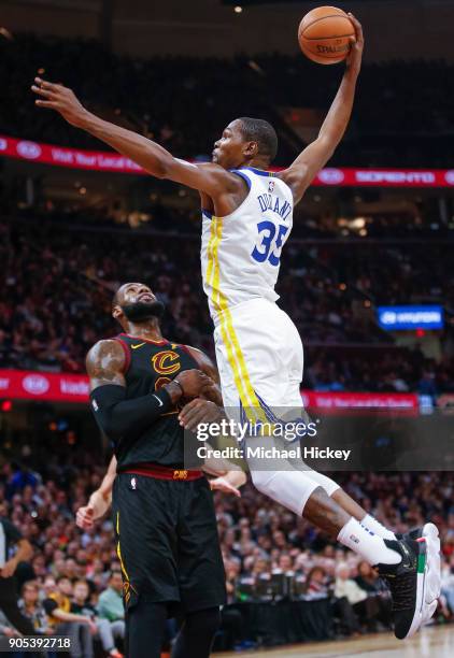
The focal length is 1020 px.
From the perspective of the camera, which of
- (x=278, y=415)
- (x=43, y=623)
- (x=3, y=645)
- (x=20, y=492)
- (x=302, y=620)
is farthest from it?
(x=20, y=492)

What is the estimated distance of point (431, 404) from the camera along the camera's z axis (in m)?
26.5

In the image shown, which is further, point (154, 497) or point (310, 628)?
point (310, 628)

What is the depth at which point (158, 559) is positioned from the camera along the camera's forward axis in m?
5.10

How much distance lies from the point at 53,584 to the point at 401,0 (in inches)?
887

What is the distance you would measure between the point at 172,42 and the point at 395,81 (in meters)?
7.74

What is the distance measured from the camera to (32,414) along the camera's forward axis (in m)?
27.7

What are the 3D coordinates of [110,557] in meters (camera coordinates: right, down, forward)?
(-1.72, 3.38, 15.03)

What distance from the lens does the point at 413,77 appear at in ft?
114

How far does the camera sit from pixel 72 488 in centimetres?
2141

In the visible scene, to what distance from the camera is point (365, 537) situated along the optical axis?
4.56m

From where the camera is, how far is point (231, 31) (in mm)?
35375

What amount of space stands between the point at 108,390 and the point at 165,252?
26.2 m

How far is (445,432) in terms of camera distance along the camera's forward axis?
21391mm

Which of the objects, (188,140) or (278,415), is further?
(188,140)

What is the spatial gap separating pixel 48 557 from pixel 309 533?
6707mm

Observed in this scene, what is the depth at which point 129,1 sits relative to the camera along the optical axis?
111ft

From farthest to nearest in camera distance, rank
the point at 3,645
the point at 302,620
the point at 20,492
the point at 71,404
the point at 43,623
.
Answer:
the point at 71,404 → the point at 20,492 → the point at 302,620 → the point at 43,623 → the point at 3,645

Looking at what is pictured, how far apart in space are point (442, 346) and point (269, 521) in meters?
13.9

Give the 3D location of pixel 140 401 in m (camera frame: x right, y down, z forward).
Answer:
(-0.44, 0.37, 5.18)

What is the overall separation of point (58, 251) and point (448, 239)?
12.7m

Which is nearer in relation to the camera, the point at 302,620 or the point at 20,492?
the point at 302,620

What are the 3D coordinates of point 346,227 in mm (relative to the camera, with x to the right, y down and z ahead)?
(4166, -3531, 35344)
